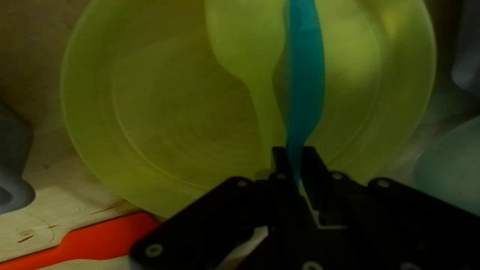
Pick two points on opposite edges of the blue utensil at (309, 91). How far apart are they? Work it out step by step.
Physical size ≈ 2.0 cm
Endpoints: (288, 91), (324, 91)
Apparent size = 324 − 288 = 36 px
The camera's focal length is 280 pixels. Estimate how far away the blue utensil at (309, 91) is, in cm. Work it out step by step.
Depth = focal length × physical size ÷ apparent size = 280 × 2.0 ÷ 36 = 15.6 cm
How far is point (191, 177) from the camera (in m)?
0.194
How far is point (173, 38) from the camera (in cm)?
13.0
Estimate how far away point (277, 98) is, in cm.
15.4
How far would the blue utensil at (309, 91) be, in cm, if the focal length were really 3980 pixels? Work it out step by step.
Depth = focal length × physical size ÷ apparent size = 3980 × 2.0 ÷ 36 = 221.1 cm
